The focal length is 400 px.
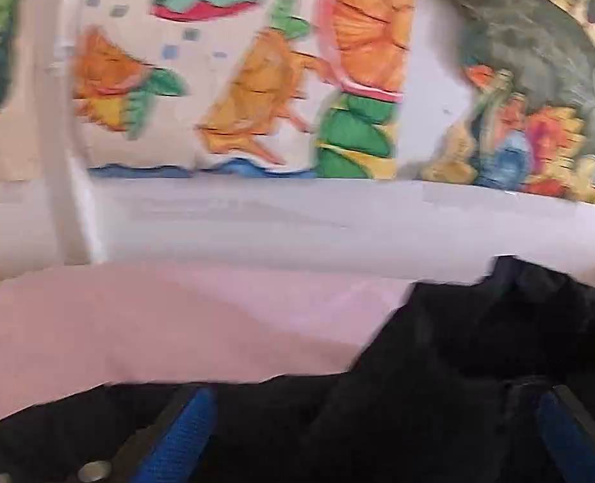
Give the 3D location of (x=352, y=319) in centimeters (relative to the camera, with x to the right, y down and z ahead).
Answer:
(4.0, 5.8, 28.8)

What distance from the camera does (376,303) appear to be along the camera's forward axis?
0.996ft

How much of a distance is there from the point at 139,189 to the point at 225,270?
0.103 m

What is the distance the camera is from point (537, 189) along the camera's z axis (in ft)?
1.072

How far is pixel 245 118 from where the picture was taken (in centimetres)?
29.1

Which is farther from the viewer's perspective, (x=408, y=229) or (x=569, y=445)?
(x=408, y=229)

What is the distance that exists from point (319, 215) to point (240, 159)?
0.085 metres

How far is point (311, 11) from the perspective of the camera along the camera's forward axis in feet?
0.819

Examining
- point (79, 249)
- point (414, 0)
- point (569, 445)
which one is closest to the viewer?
point (569, 445)

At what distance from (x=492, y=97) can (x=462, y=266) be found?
0.173 metres

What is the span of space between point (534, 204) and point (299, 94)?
9.74 inches

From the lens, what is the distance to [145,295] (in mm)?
288

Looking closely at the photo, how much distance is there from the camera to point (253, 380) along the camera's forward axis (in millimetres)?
237

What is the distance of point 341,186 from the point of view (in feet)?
1.073

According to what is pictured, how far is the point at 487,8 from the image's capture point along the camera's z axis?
0.775 ft

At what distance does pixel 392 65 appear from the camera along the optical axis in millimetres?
270

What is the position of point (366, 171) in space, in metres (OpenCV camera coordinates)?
(0.055, -0.057, 0.318)

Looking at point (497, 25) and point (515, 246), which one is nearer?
point (497, 25)

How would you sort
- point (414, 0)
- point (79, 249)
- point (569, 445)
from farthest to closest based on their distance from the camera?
1. point (79, 249)
2. point (414, 0)
3. point (569, 445)

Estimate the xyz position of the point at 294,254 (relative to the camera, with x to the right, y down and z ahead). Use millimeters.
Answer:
(-2, 12, 362)

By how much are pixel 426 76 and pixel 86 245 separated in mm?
335

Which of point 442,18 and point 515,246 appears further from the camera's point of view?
point 515,246

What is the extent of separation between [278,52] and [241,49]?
28 mm
